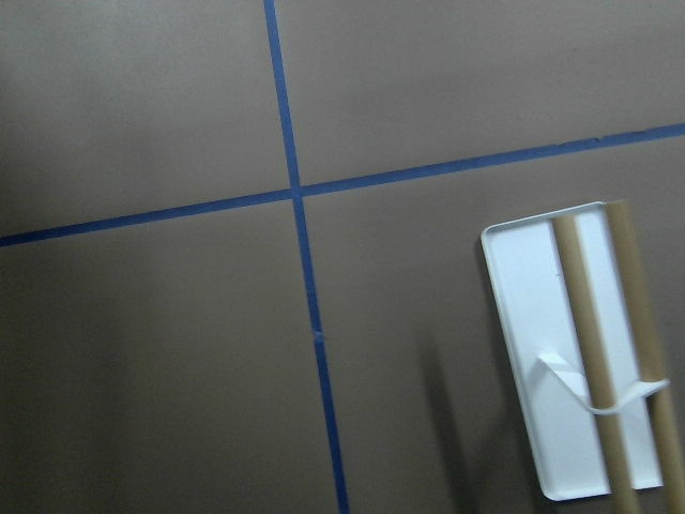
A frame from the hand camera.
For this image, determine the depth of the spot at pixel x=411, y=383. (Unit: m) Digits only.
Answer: 0.449
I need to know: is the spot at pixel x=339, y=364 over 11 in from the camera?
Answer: Yes
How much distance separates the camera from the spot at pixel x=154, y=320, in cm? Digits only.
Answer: 48.9
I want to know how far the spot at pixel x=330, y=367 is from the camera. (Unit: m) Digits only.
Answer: 0.461
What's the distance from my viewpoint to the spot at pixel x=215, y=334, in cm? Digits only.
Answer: 47.8
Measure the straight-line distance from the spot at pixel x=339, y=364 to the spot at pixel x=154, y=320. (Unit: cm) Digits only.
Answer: 18.8
